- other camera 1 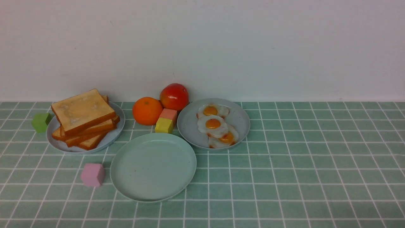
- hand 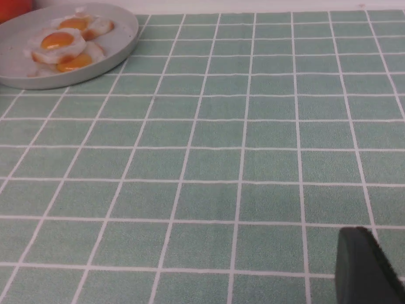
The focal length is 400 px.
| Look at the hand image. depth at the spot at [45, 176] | 34.1 centimetres |
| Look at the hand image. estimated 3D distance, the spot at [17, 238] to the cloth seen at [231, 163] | 16.6 centimetres |
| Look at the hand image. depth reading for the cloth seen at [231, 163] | 32.9 centimetres |
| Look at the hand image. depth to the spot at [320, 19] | 50.5 centimetres |
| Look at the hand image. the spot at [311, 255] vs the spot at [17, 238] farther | the spot at [17, 238] |
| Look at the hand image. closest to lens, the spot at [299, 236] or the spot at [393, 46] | the spot at [299, 236] |
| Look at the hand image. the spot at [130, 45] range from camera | 46.8 centimetres |
